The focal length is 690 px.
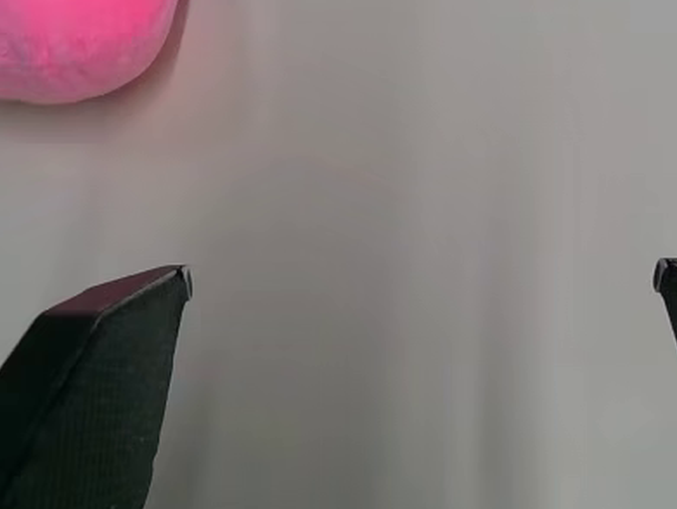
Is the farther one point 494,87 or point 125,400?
point 494,87

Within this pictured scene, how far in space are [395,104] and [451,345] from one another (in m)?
0.083

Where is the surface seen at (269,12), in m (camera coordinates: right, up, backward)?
(-0.024, 0.086, -0.241)

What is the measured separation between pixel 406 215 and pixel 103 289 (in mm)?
123

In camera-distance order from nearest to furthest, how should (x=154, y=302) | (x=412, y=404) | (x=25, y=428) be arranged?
(x=25, y=428)
(x=154, y=302)
(x=412, y=404)

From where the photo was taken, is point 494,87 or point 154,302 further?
point 494,87

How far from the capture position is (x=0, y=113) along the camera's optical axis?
0.727 feet

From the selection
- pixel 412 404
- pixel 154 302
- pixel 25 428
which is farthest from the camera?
pixel 412 404

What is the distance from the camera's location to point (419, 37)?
234 mm

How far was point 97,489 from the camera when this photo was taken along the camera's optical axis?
7.3 centimetres

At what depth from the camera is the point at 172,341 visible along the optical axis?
0.103m

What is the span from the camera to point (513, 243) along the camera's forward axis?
201mm

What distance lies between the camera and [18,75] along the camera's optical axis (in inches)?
7.53

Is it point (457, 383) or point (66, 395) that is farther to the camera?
point (457, 383)

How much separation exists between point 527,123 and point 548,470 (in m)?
0.108

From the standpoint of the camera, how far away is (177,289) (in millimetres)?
104

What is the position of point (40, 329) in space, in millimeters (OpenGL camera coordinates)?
(-31, -8, -76)

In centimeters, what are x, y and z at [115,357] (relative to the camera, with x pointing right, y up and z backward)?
(-2.4, -1.1, -7.8)

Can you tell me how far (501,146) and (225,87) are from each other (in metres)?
0.092

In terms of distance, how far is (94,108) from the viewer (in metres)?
0.222

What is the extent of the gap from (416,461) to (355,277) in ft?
0.174

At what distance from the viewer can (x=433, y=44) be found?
0.762 feet

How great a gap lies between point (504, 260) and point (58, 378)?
152mm
